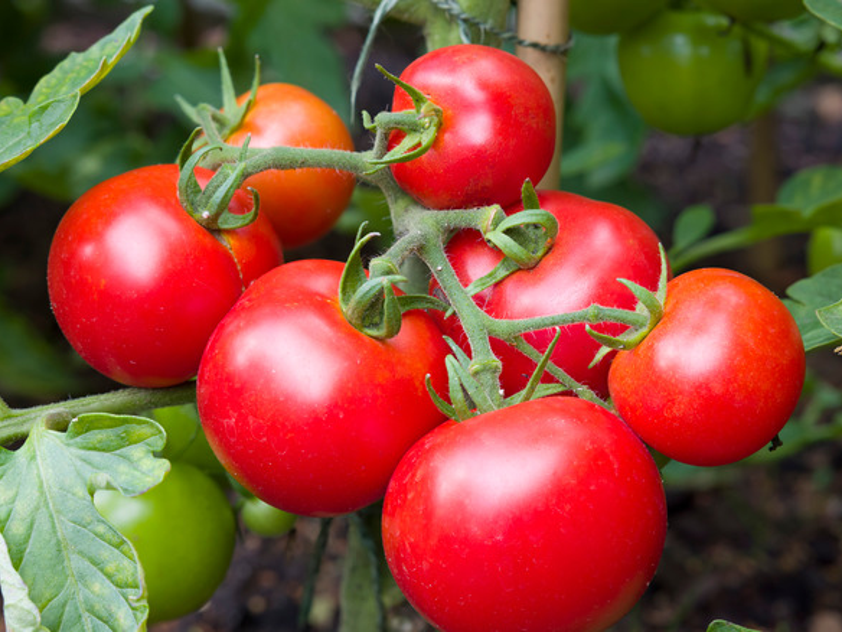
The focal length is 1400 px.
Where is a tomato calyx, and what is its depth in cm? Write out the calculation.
Location: (377, 293)
Endpoints: (348, 256), (401, 328)
Apparent size = √((401 − 348)² + (328 − 256)²) = 89 px
True size ≈ 2.5 cm
Distance = focal length × true size ÷ apparent size = 1400 × 2.5 ÷ 89 = 39.3 cm
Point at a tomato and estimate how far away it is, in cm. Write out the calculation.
Location: (313, 393)
Endpoints: (238, 300), (388, 479)
Apparent size = √((388 − 238)² + (479 − 300)²) = 234 px
True size ≈ 6.6 cm
Distance = focal length × true size ÷ apparent size = 1400 × 6.6 ÷ 234 = 39.5 cm
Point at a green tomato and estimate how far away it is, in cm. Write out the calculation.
Location: (176, 537)
Endpoints: (172, 462), (193, 611)
Apparent size = √((193 − 172)² + (611 − 462)²) = 150 px
True size ≈ 5.2 cm
Distance = focal length × true size ÷ apparent size = 1400 × 5.2 ÷ 150 = 48.5 cm
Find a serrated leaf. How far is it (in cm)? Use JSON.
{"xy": [829, 295], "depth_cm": 48.3}
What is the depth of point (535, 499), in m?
0.368
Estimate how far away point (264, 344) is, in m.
0.393
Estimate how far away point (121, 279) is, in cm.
41.6
